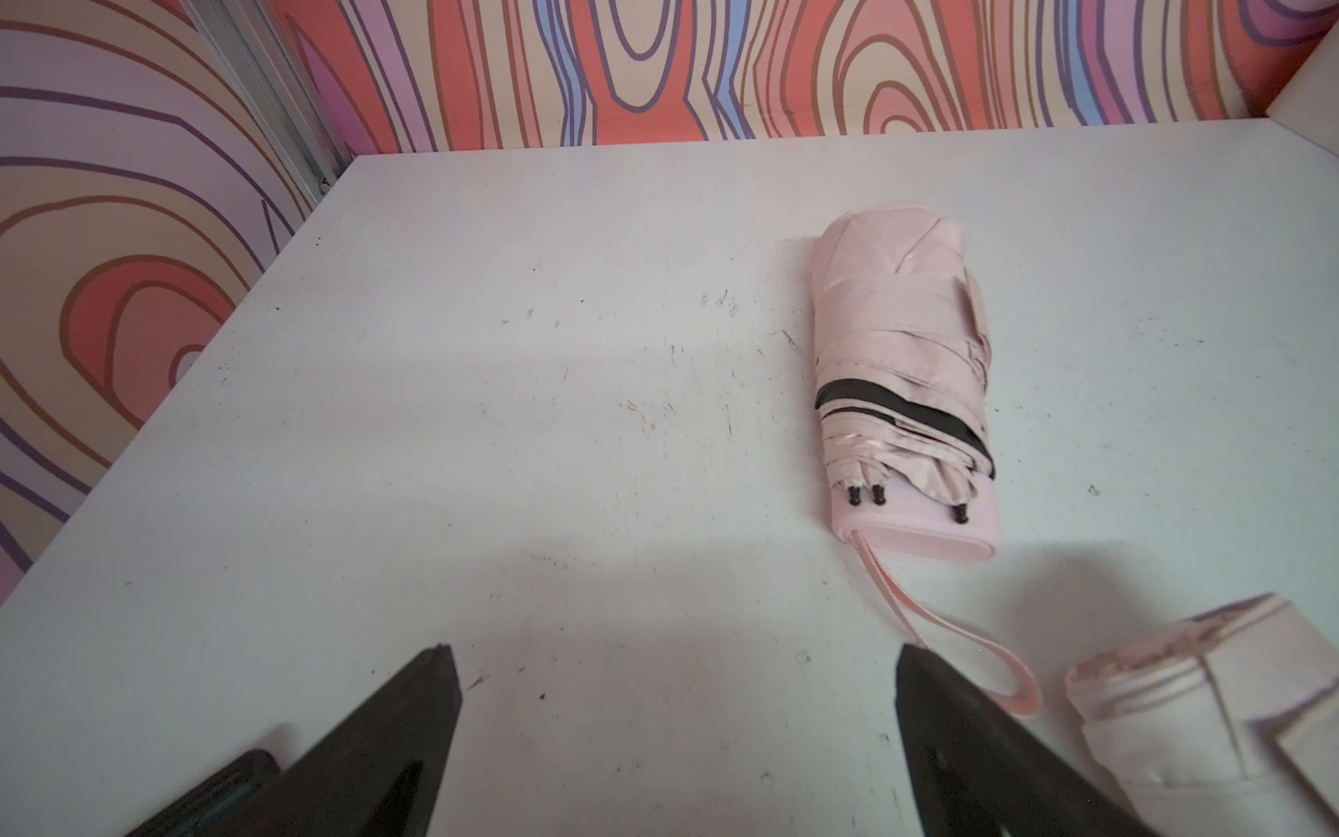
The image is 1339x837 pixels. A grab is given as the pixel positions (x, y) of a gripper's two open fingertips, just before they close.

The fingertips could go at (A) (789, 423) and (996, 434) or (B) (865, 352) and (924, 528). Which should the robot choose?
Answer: A

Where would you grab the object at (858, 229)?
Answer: [[785, 402], [998, 422]]

